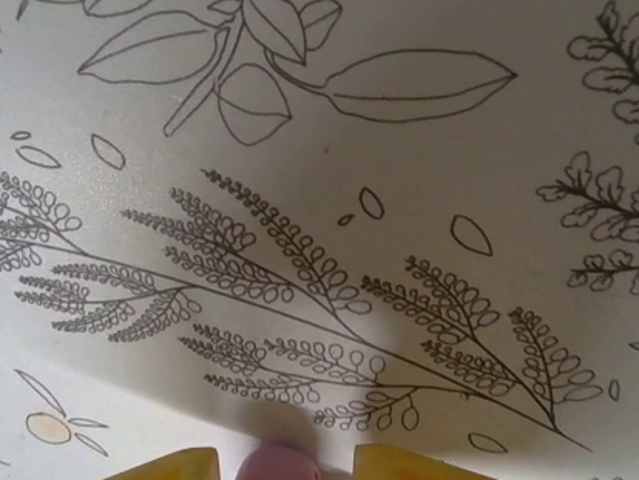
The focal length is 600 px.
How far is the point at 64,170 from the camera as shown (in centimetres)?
7.9

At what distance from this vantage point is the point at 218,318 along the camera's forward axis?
0.088 m

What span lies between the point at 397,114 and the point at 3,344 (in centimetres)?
7.4

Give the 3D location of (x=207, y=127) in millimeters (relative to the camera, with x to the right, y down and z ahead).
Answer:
(-14, -14, 74)

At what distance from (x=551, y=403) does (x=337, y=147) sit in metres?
0.050

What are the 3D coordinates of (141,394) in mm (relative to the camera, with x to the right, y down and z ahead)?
(-30, 26, 98)

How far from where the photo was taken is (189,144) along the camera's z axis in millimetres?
75

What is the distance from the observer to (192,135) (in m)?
0.074

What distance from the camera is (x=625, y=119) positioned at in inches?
2.68

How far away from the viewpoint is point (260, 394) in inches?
3.74

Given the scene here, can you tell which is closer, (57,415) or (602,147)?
(602,147)

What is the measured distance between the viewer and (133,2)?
0.221 ft

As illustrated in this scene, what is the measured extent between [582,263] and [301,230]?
0.036 metres

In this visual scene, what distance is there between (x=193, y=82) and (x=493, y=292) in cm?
4.7

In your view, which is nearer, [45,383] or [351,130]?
[351,130]

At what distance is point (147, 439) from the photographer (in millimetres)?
103

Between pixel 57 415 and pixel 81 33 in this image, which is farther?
pixel 57 415

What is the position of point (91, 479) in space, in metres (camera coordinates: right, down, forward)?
(-0.043, 0.045, 0.111)

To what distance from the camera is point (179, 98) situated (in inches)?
2.84

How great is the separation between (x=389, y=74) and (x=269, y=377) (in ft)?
0.162

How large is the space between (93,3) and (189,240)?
0.105 ft
